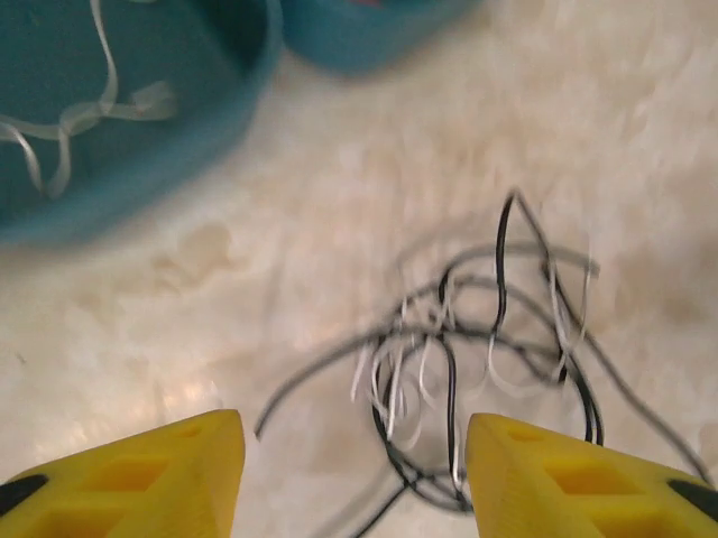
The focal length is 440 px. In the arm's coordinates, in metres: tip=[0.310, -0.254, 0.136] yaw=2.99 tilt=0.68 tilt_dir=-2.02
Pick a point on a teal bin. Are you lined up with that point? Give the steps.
Teal bin: at (213, 49)
Spot straight below the gripper: (295, 390)
Error right in the picture ≈ -0.048 m
Error up in the picture ≈ 0.171 m
Picture right, in the arm's axes = (cos(yaw), sin(yaw)) = (cos(2.99), sin(2.99)) = (-0.989, 0.151)
Picture up, in the arm's axes = (-sin(yaw), cos(yaw)) = (-0.151, -0.989)
Move = error right × picture right + error up × picture up = -0.048 × (-0.989, 0.151) + 0.171 × (-0.151, -0.989) = (0.022, -0.176) m
Goal = tip + move = (0.310, -0.254) + (0.022, -0.176) = (0.332, -0.430) m
Length of the move = √(0.022² + (-0.176)²) = 0.177 m
Lined up (within 0.02 m)? 0.177 ≥ 0.02, so no
